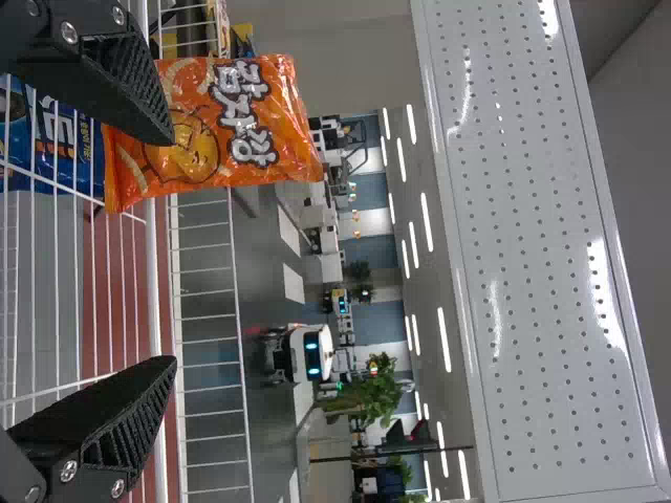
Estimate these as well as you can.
- depth of the bag at (215, 131): 42.7 cm
- depth at the point at (517, 357): 42.9 cm
- true distance the bag at (215, 131) to the point at (302, 362): 417.5 cm
- farther target (the point at (537, 225), the point at (302, 362)): the point at (302, 362)
